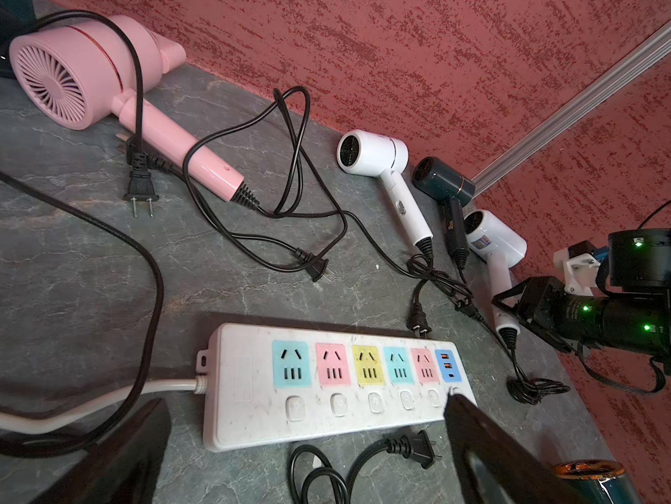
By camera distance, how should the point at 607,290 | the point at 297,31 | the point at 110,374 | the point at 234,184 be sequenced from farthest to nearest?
the point at 297,31
the point at 607,290
the point at 234,184
the point at 110,374

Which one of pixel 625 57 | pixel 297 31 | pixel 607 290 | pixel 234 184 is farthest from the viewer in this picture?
pixel 625 57

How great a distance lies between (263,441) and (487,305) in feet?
1.58

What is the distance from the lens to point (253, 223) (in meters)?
0.32

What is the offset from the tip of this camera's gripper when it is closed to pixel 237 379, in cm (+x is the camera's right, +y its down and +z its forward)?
(-6.1, 3.6, 10.3)

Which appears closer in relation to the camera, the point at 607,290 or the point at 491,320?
the point at 607,290

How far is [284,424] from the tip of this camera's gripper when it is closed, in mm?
131

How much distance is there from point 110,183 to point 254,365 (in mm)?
201

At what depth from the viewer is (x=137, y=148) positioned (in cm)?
24.0

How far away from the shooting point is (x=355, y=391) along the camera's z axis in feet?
0.83

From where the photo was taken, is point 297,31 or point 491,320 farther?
point 491,320

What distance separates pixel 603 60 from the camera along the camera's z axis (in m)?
0.62

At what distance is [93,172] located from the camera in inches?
9.16

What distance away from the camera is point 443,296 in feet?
1.57

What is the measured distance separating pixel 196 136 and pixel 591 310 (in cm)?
52.1

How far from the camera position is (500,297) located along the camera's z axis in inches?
19.55

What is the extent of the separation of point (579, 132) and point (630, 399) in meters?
0.52

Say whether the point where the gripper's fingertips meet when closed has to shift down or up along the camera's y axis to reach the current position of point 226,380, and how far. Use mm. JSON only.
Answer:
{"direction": "down", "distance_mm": 35}

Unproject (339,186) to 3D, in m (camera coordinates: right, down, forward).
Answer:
(0.004, -0.099, 0.459)

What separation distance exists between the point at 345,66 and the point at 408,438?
504 mm

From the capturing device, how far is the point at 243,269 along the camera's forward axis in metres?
0.28

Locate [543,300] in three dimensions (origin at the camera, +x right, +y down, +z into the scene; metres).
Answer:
(0.280, 0.062, 0.419)

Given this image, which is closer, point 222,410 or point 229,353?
point 222,410

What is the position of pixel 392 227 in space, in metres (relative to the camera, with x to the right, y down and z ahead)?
(0.093, -0.038, 0.491)

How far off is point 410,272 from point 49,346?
0.41m

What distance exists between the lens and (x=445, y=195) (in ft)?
2.03

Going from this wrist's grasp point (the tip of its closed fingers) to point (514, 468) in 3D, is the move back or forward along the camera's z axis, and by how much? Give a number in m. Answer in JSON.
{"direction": "back", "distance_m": 0.025}
